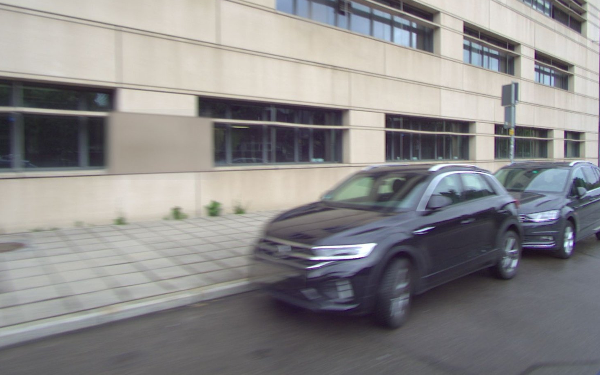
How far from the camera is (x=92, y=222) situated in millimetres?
8372

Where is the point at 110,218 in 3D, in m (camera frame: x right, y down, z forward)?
(-4.04, 0.63, 8.59)

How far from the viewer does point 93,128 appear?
8.75 metres

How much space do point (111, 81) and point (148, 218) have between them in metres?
2.96

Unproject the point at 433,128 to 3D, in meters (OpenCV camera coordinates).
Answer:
(5.58, -2.37, 16.97)

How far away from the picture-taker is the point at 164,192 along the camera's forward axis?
930 centimetres

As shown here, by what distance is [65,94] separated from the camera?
8377mm

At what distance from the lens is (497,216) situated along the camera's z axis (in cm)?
523

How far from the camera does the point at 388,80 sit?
46.8 ft

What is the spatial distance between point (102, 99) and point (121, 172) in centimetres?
165

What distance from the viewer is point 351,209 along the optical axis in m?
4.84

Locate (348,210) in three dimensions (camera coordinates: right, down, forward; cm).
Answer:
(56, 25, 475)

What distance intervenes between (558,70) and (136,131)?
27036mm

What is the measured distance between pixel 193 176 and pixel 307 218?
19.1 feet

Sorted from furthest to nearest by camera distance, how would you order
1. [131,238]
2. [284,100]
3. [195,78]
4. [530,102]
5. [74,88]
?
[530,102] → [284,100] → [195,78] → [74,88] → [131,238]

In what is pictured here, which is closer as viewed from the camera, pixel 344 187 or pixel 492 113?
pixel 344 187

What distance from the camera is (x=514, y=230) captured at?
19.6ft

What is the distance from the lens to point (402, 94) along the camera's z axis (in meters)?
14.8

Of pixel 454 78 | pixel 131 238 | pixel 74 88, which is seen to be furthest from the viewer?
pixel 454 78

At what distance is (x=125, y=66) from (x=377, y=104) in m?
8.34

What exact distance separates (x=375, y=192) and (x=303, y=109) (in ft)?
22.1

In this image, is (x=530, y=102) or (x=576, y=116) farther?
(x=576, y=116)

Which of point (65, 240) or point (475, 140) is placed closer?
point (65, 240)
